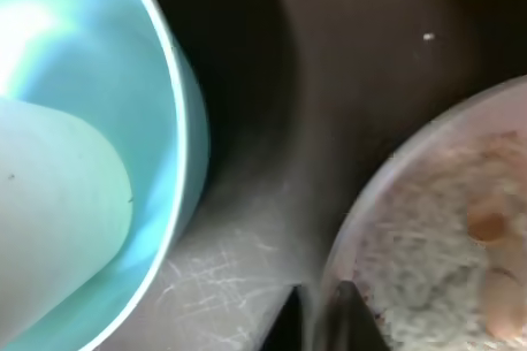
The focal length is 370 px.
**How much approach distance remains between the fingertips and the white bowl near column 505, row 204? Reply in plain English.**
Estimated 0.031 m.

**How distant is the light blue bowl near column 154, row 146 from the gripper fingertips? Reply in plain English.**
Estimated at 0.076 m.

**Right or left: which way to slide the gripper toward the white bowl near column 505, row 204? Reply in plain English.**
Right, no doubt.

